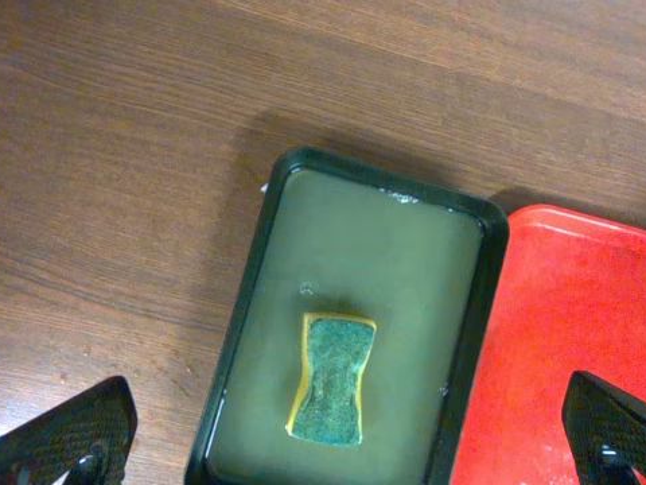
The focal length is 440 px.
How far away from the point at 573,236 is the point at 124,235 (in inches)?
15.11

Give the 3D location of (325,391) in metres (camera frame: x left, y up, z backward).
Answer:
(-0.002, -0.111, -0.327)

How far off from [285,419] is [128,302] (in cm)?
15.7

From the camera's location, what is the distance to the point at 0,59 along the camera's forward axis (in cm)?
37.5

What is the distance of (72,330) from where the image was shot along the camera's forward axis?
0.36m

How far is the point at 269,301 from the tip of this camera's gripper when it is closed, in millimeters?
269

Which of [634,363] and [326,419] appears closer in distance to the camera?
[326,419]

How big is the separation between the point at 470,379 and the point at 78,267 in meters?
0.32

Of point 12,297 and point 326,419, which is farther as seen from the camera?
point 12,297

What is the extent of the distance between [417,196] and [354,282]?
0.293ft

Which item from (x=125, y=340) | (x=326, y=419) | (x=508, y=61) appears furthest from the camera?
(x=508, y=61)

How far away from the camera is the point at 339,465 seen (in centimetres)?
35.0

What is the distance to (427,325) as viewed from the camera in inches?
14.22

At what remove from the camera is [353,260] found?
0.36 metres

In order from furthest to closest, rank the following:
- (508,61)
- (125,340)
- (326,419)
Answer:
1. (508,61)
2. (125,340)
3. (326,419)

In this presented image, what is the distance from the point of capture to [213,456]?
34.7cm

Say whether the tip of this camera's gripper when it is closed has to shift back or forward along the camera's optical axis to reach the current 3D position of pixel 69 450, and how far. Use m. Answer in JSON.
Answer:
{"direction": "back", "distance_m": 0.018}

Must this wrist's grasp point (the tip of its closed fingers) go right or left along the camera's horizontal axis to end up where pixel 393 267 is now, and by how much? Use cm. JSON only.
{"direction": "right", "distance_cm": 5.4}

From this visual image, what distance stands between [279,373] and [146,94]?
257mm

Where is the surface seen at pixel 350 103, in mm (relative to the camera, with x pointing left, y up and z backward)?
(-25, 122, -382)

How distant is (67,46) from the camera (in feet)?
1.24

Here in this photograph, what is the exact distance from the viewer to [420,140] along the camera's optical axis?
381mm

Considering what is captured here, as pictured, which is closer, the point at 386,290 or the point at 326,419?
the point at 326,419

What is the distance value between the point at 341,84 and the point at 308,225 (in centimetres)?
12.9

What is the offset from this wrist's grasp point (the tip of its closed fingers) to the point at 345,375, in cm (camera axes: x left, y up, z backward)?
(-1.2, -6.6, -23.4)

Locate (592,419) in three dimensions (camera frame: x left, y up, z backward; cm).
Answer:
(-5.3, -3.5, -8.1)

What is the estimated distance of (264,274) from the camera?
361mm
